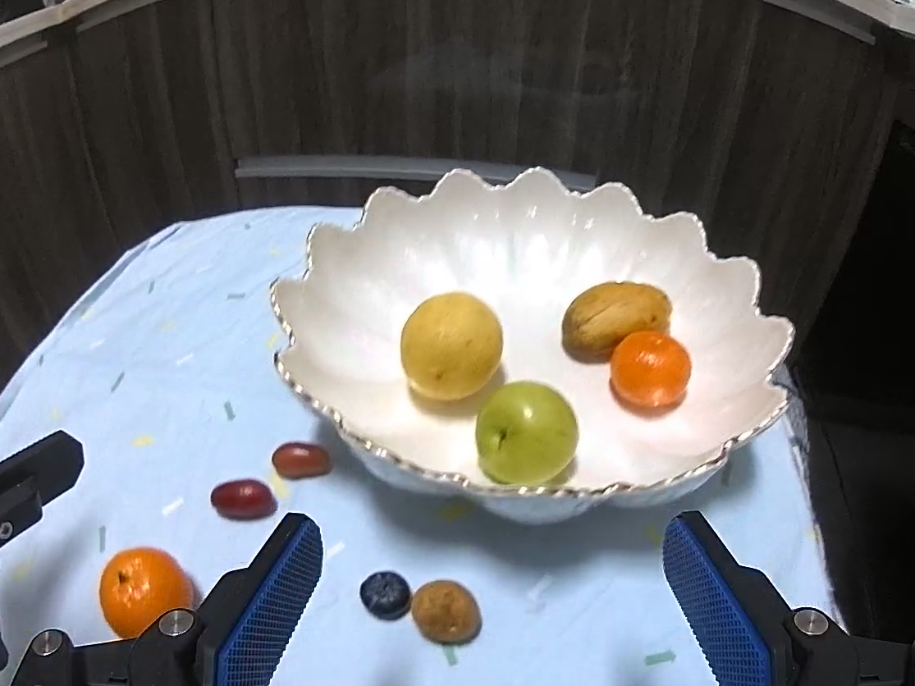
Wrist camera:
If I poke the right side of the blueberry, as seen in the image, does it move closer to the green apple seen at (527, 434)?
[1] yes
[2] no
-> 2
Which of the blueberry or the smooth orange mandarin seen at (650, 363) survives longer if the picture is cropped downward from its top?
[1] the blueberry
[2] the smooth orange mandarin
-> 1
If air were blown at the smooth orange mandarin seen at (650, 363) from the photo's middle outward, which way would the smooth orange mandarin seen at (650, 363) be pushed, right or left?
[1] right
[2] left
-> 1
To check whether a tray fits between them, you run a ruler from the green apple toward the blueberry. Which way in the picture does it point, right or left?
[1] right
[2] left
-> 2
